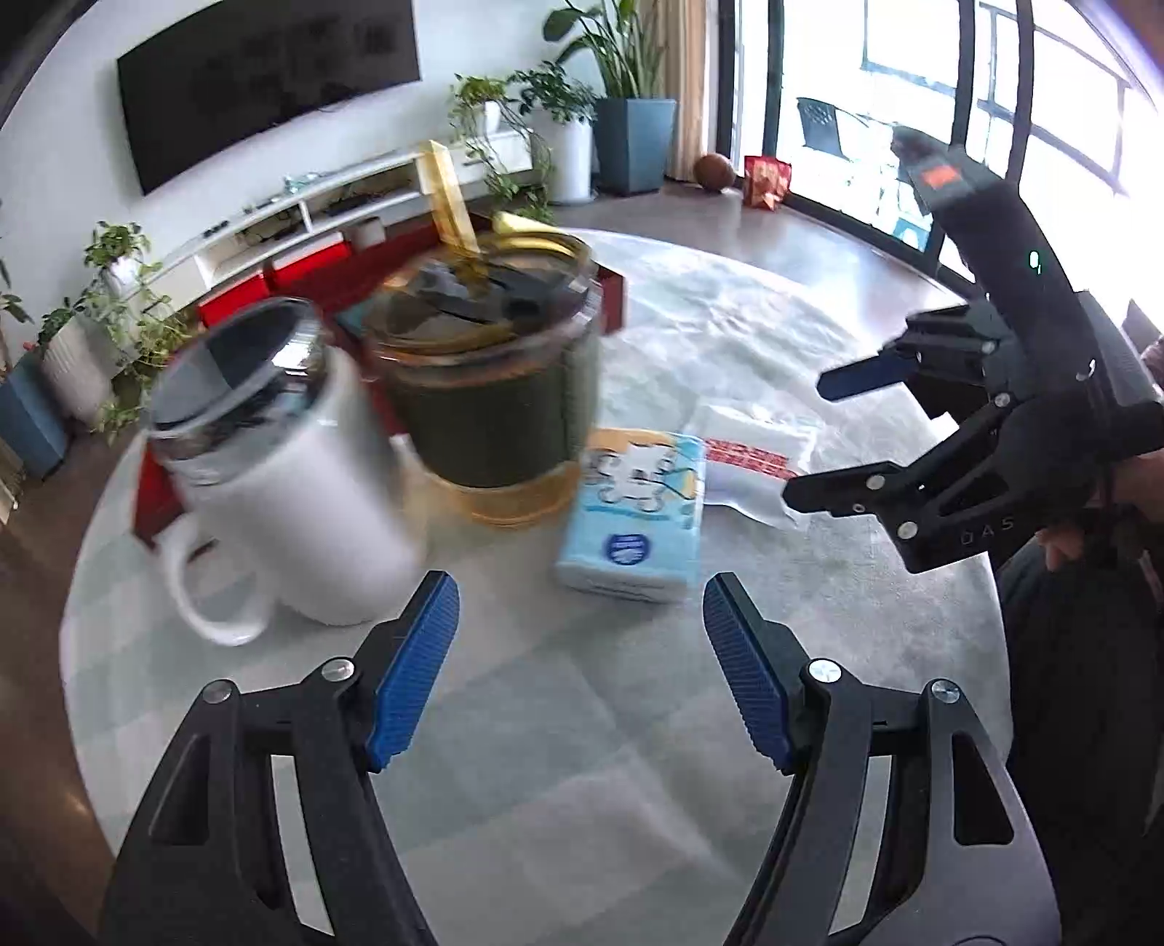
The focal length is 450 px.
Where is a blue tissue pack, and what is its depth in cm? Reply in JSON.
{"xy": [635, 511], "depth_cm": 18.0}
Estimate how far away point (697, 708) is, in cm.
15.0
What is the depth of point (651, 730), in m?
0.145
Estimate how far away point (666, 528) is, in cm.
17.5
